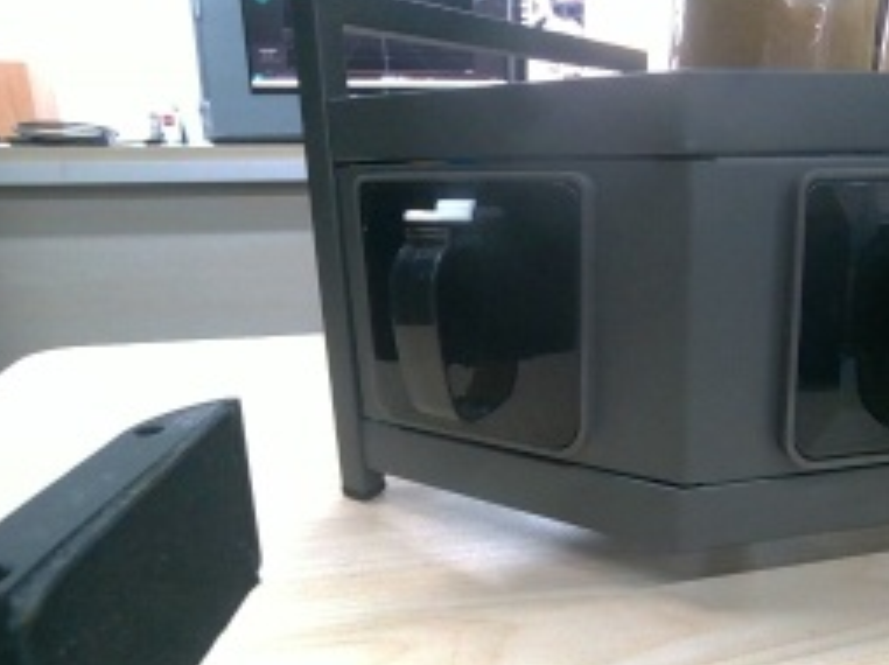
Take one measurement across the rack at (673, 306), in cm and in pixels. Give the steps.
Actual size ≈ 10.7 cm
Edges: (754, 542), (802, 75)
Apparent size = sqrt((802 - 754)^2 + (542 - 75)^2) = 469 px
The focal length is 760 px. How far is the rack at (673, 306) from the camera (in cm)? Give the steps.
Distance from the camera = focal length * actual size / apparent size = 760 * 10.7 / 469 = 17.3 cm
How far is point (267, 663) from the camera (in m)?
0.168
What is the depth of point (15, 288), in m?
1.416
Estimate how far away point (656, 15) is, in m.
1.866
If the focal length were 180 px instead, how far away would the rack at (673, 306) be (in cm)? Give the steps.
Distance from the camera = focal length * actual size / apparent size = 180 * 10.7 / 469 = 4.1 cm
